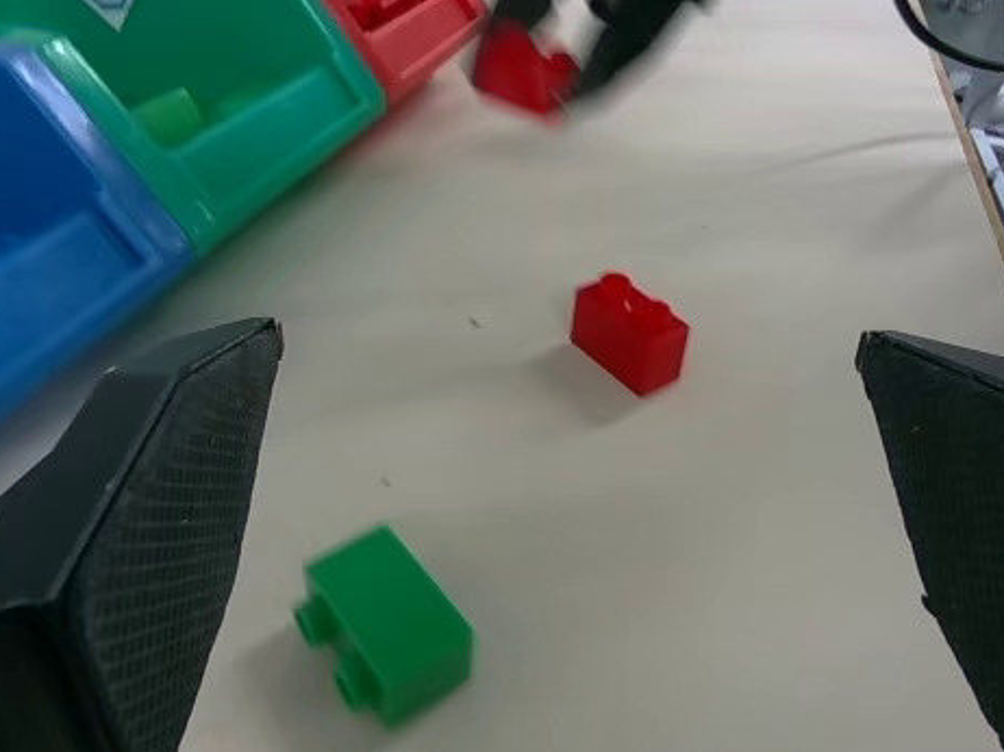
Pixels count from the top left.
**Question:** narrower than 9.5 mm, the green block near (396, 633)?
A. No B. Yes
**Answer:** A

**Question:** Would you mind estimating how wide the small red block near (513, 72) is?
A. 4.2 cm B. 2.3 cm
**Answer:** B

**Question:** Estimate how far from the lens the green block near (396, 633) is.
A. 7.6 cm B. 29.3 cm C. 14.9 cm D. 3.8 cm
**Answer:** C

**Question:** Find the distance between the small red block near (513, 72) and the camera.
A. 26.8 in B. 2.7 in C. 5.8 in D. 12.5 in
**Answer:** D

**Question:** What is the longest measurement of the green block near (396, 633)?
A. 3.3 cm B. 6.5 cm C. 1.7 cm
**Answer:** A

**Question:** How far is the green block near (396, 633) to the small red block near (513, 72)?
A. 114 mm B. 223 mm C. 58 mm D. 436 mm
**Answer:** B

